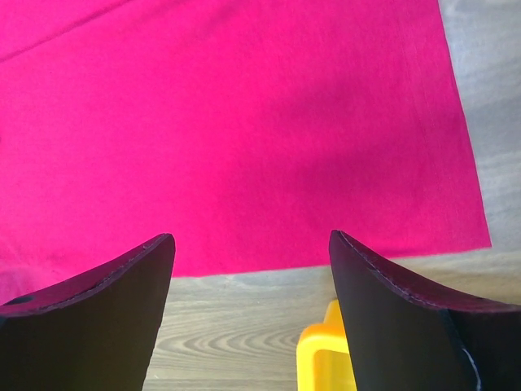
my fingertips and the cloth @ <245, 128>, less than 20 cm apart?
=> yep
